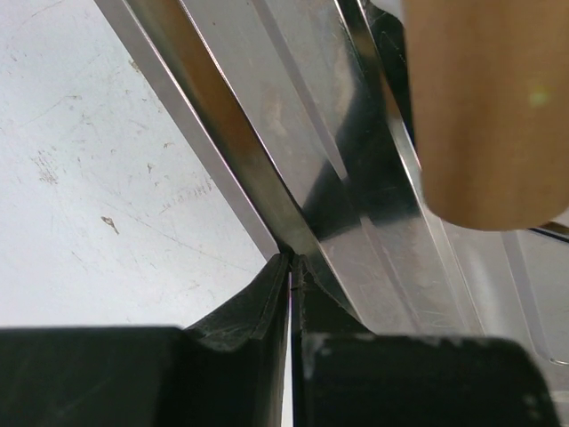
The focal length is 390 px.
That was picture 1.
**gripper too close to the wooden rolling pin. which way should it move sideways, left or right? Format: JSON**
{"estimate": "left"}

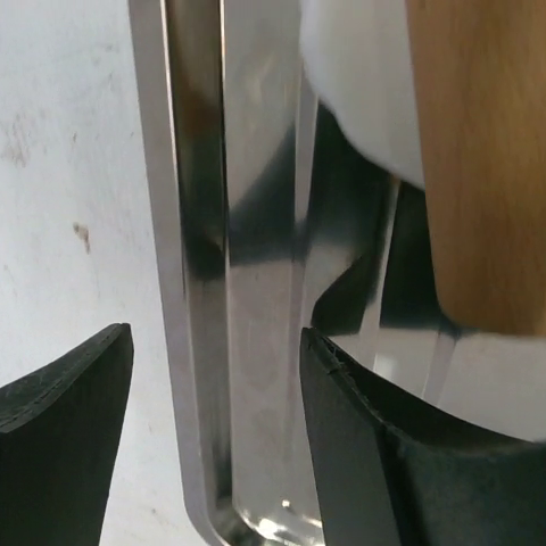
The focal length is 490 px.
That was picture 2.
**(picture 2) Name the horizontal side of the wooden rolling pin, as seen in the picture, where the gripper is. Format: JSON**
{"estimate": "left"}

